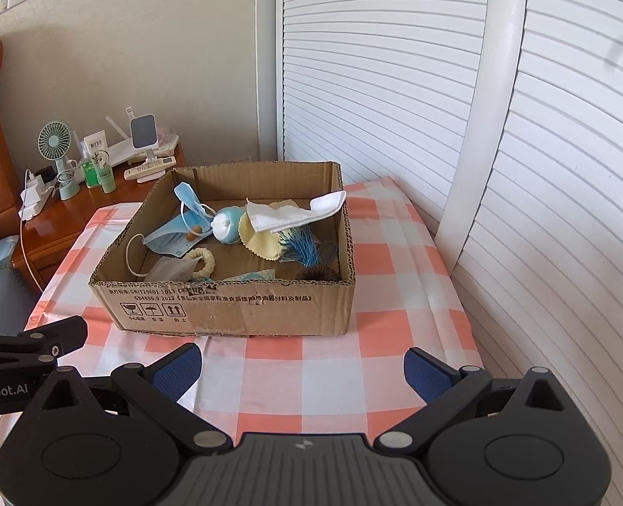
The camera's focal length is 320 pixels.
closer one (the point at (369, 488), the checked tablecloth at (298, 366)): The point at (369, 488)
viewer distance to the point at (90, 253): 39 cm
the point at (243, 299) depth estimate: 26 cm
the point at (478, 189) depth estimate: 34 cm
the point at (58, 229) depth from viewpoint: 53 cm
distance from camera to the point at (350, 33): 51 cm
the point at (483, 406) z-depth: 8 cm
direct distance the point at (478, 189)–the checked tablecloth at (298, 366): 29 cm
